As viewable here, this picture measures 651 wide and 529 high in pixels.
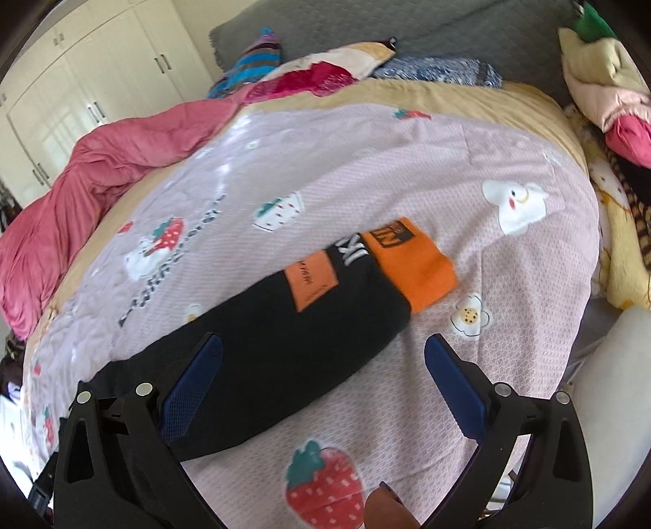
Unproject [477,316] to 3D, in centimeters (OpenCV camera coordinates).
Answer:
(10.7, 3.4, 14.8)

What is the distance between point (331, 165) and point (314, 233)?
119 millimetres

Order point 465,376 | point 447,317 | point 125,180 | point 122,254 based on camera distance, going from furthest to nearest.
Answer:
point 125,180 > point 122,254 > point 447,317 > point 465,376

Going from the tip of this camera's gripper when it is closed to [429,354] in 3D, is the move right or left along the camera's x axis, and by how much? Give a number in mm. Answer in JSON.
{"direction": "right", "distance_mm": 48}

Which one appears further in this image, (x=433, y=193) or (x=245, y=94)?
(x=245, y=94)

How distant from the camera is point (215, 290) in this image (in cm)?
24.7

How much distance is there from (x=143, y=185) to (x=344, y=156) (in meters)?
0.863

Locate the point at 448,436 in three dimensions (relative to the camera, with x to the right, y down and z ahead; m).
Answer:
(0.074, 0.100, 0.109)

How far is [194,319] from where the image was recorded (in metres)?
0.232

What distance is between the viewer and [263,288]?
0.747 ft

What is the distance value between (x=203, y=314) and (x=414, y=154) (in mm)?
302

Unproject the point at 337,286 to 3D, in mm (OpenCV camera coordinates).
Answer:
(11, 15, 196)

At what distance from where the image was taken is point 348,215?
249mm

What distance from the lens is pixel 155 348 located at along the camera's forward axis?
22.7 cm

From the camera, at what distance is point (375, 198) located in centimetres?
25.2

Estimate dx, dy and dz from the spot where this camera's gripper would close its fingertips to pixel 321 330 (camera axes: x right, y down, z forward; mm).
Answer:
(-2, 10, 51)

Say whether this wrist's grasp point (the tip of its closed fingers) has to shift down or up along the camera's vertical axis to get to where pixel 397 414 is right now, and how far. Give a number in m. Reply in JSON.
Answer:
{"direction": "down", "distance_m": 0.055}

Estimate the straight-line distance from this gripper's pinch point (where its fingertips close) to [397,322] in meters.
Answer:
0.057

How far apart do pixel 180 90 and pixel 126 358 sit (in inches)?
107.13

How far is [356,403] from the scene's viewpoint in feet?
0.467

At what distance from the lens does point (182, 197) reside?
441mm

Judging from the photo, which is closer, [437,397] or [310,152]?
[437,397]

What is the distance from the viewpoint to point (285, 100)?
71.0 cm

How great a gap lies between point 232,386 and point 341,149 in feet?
1.053

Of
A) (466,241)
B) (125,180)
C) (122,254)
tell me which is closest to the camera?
(466,241)

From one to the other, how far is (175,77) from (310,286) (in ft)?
9.195

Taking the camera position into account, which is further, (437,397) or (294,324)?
(294,324)
